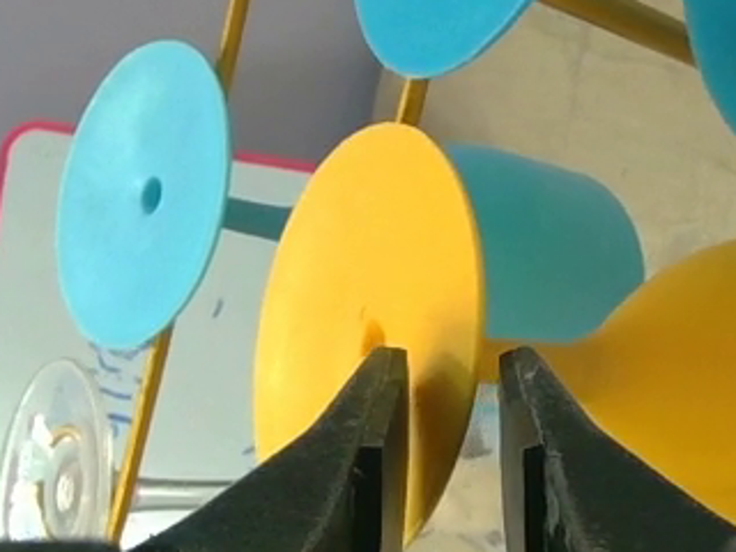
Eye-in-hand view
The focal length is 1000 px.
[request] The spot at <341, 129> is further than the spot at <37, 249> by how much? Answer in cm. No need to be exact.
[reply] Approx. 18 centimetres
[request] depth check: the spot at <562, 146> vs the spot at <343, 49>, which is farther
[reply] The spot at <343, 49>
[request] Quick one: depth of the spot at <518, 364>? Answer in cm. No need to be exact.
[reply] Approx. 13 centimetres
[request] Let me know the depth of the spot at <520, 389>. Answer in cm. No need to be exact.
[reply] Approx. 12 centimetres
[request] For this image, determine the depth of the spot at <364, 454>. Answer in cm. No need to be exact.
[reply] Approx. 10 centimetres
